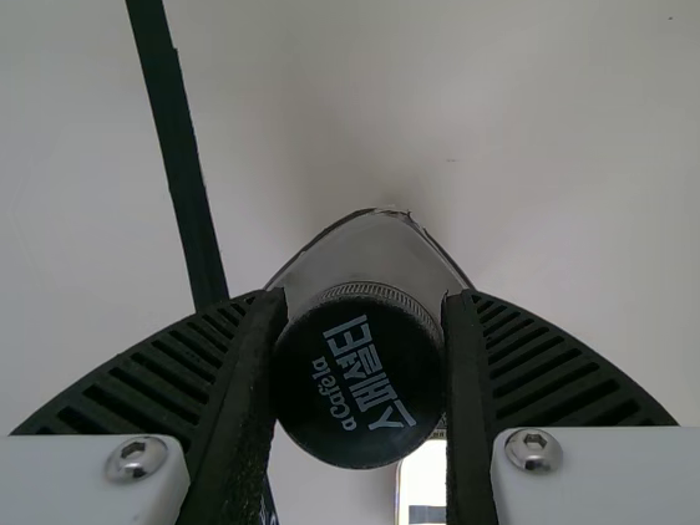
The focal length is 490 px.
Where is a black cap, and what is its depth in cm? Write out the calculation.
Location: (358, 362)
Edge pixels: (358, 283), (358, 468)
Size in the image = 468 - 283 = 185 px
True size ~ 4.0 cm
Distance = focal length * true size / size in the image = 490 * 4.0 / 185 = 10.6 cm
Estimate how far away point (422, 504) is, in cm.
23.6
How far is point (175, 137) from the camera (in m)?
0.26
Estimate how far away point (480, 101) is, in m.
0.26
